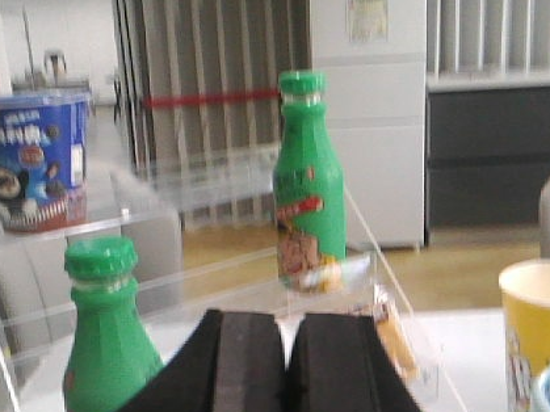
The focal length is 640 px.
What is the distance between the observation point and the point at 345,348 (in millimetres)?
101

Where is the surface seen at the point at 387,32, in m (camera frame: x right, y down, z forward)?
(0.560, -0.862, 3.197)

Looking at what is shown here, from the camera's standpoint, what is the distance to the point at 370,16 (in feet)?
10.415

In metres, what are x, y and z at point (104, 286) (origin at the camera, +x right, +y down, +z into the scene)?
(-0.105, 0.050, 0.398)

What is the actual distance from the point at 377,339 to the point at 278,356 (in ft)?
0.054

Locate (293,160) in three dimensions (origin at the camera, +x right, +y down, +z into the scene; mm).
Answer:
(16, -39, 560)

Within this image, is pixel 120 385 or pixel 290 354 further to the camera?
pixel 120 385

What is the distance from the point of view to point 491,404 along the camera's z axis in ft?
2.439

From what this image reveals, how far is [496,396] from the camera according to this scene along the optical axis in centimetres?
75.7

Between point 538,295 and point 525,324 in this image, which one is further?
point 538,295

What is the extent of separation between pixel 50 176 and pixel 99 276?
5.42 inches

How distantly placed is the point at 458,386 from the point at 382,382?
75.1 cm

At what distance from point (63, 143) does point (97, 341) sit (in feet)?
0.542

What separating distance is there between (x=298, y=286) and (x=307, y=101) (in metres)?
0.165

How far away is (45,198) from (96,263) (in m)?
0.134

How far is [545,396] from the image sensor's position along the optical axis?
0.422 metres

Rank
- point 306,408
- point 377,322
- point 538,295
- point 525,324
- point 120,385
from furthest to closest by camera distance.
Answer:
1. point 538,295
2. point 525,324
3. point 377,322
4. point 120,385
5. point 306,408

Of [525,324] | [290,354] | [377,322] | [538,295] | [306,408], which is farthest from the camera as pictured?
[538,295]

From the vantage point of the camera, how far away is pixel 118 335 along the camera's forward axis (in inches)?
16.10

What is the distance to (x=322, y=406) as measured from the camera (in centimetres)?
8.5

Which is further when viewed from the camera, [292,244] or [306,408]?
[292,244]

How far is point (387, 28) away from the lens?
3.191 m

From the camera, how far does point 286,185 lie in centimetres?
56.6
